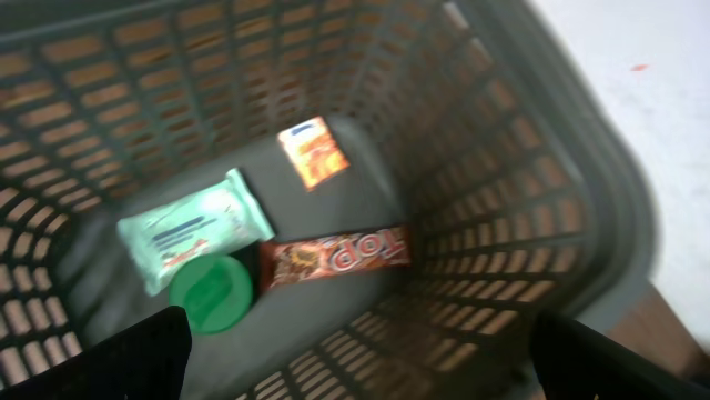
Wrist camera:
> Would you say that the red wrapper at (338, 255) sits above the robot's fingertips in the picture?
yes
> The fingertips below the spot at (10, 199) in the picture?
yes
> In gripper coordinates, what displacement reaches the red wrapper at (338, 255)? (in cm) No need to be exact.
left by 2 cm / down by 16 cm / forward by 26 cm
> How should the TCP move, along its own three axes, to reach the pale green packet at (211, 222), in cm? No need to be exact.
left by 15 cm / down by 11 cm / forward by 25 cm
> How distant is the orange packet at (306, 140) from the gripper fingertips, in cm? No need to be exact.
36 cm
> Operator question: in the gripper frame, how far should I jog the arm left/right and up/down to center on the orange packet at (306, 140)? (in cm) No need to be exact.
left by 6 cm / down by 5 cm
